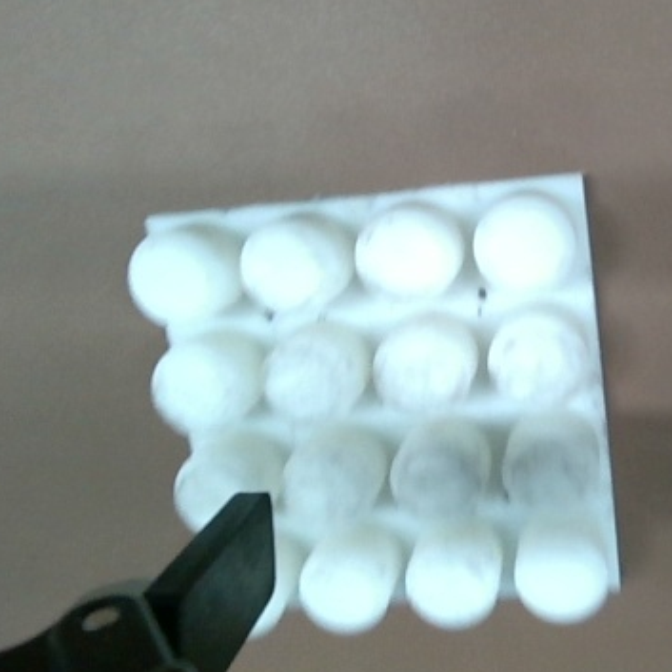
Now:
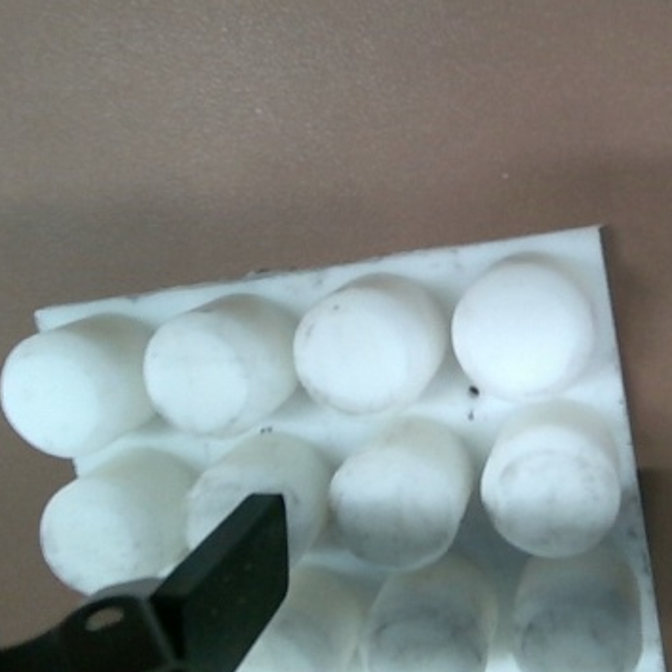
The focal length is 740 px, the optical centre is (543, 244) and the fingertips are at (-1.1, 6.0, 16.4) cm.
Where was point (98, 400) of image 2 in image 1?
[206, 283]
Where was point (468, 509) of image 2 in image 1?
[476, 377]
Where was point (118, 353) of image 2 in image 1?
[219, 249]
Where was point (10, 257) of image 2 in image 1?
[127, 175]
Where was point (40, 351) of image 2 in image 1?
[163, 244]
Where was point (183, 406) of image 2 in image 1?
[270, 289]
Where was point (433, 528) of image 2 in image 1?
[451, 388]
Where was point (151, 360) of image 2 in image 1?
[246, 255]
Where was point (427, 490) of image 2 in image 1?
[448, 360]
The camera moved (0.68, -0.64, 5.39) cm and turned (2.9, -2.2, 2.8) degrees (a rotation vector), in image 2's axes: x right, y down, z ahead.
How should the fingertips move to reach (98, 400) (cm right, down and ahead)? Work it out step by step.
In image 1: (206, 283)
Lens distortion: small
Without the rotation = (206, 283) rotated by (-2.9, 2.2, -2.8) degrees = (241, 335)
Disparity in x = 241 − 98 = 143 px
Pixels from centre = 241 − 543 = -302 px
Depth = (focal length × move right − pixels from centre × move ahead) ÷ disparity = (740 × 0.68 − (-302) × 5.39) ÷ 143 = (503.2 − (-1627.78)) ÷ 143 = 2130.98 ÷ 143 = 14.9 cm
Right of the camera ≈ -9.1 cm
Down from the camera ≈ 3.2 cm
Offset = (right, down, depth) − fingertips = (-9.1, 3.2, 14.9) − (-1.1, 6.0, 16.4) = (-8.0, -2.8, -1.5) cm
Is that point where the fingertips would close? no
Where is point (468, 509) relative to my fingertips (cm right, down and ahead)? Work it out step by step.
In image 1: (476, 377)
Lens distortion: small
Without the rotation = (476, 377) rotated by (-2.9, 2.2, -2.8) degrees = (512, 418)
Disparity in y = 418 − 509 = -91 px
Pixels from centre = 418 − 244 = 174 px
Depth = (focal length × move down − pixels from centre × move ahead) ÷ disparity = (740 × (-0.64) − 174 × 5.39) ÷ (-91) = (-473.6 − 937.86) ÷ (-91) = -1411.46 ÷ (-91) = 15.5 cm
Right of the camera = (x − centre x) × depth ÷ focal length = (468 − 543) × 15.5 ÷ 740 = -1.6 cm
Down from the camera = (y − centre y) × depth ÷ focal length = (509 − 244) × 15.5 ÷ 740 = 5.6 cm
Offset = (right, down, depth) − fingertips = (-1.6, 5.6, 15.5) − (-1.1, 6.0, 16.4) = (-0.5, -0.4, -0.9) cm
Is that point where the fingertips would close? yes
